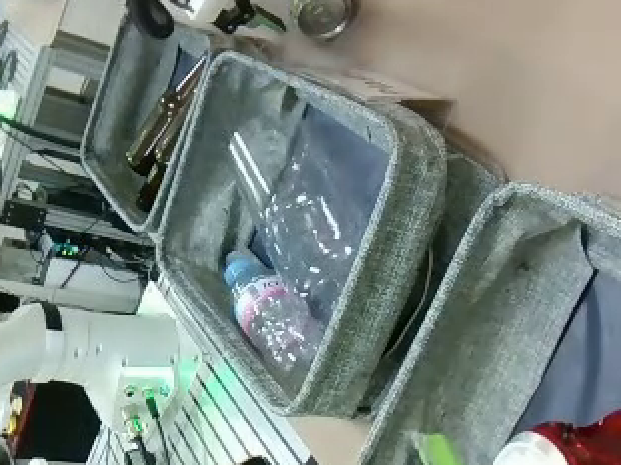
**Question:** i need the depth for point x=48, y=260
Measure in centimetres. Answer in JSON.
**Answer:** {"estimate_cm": 237.9}

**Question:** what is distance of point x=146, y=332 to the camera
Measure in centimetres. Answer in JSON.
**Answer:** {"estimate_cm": 106.4}

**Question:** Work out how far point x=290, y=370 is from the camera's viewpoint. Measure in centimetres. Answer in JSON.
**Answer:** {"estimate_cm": 57.5}

